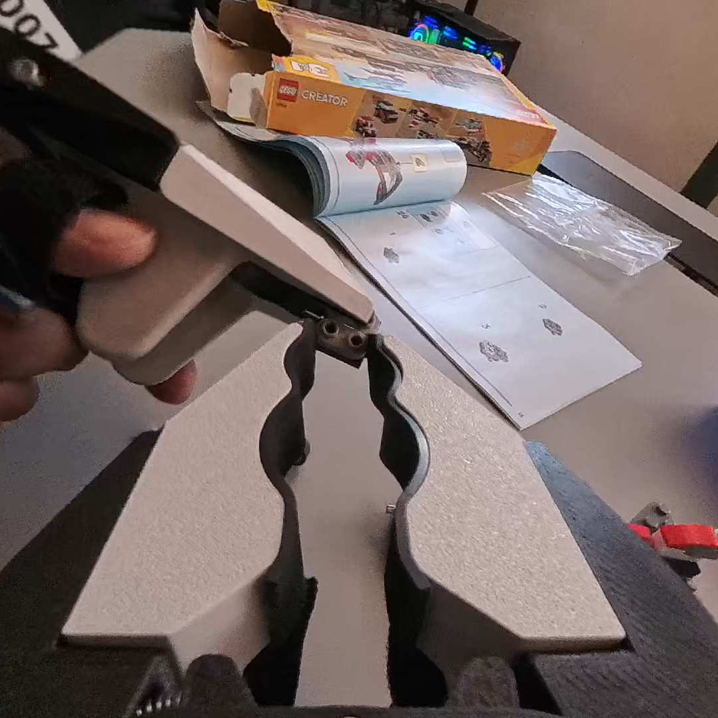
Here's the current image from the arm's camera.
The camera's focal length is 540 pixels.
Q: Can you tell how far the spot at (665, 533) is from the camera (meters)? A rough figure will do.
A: 0.20 m
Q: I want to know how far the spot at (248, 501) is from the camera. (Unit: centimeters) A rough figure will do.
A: 8 cm
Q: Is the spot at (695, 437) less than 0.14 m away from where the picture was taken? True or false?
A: False
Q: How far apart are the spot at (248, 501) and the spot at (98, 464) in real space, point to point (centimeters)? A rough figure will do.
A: 14 cm
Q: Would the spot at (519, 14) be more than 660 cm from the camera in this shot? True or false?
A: False
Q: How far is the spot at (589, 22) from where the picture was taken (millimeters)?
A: 2605 mm
